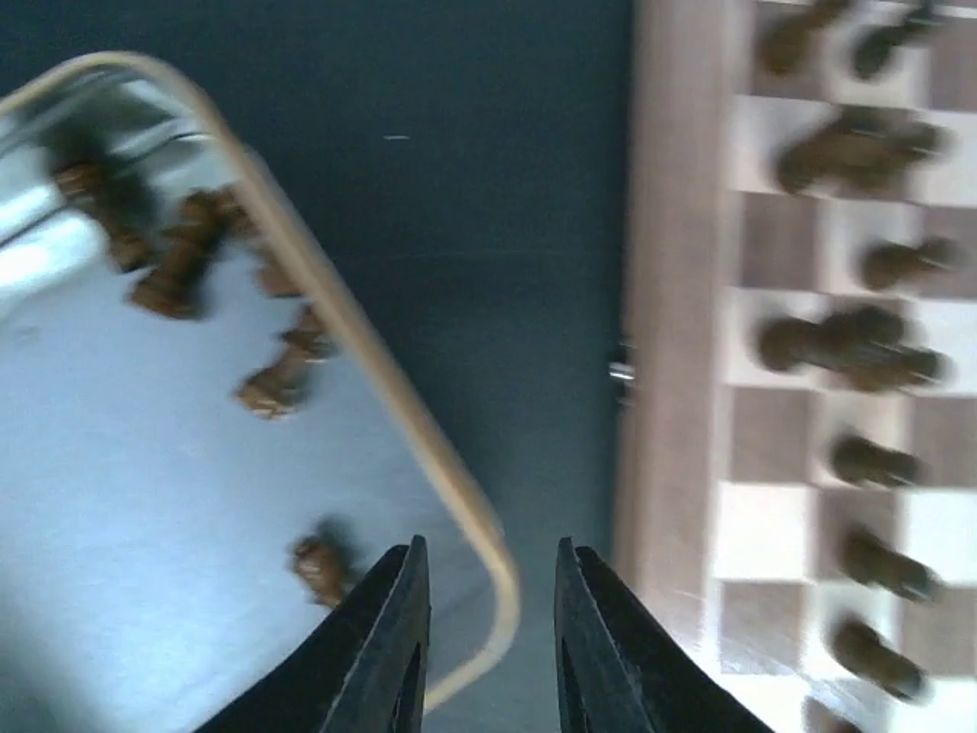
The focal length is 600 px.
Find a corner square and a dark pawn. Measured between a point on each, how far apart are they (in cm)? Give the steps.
Corner square: pixel (760, 619), depth ~ 18.8 cm
Dark pawn: pixel (860, 649), depth ~ 18.1 cm
Offset across the image ~ 2.8 cm
Depth offset = 18.8 - 18.1 = 0.7 cm
Straight-line distance = sqrt(offset across the image**2 + depth offset**2) = sqrt(2.8**2 + 0.7**2) = 2.9 cm
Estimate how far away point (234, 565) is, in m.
0.200
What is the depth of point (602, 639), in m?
0.063
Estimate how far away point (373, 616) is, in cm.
6.7
